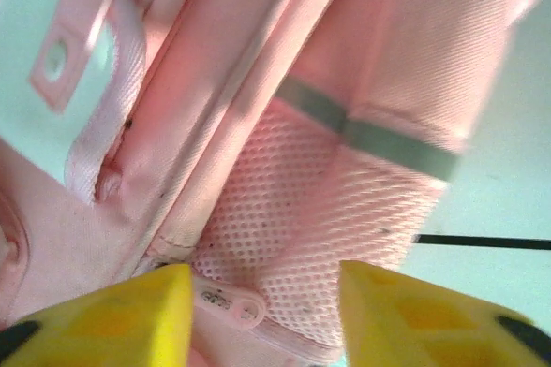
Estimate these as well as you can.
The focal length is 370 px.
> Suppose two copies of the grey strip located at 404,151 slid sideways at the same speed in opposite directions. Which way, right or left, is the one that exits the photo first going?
Right.
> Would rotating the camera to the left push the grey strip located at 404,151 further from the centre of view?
Yes.
